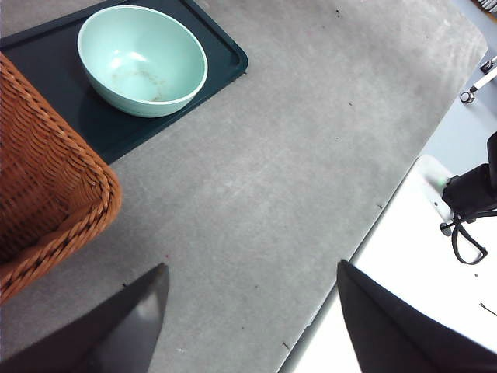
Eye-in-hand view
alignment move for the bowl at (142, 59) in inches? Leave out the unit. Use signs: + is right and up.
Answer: (-5.0, 2.6)
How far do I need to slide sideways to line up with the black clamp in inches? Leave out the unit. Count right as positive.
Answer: 11.2
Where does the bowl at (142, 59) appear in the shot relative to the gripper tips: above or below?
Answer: above
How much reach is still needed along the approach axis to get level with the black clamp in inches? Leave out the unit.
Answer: 12.9
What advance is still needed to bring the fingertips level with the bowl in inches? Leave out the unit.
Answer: 12.5
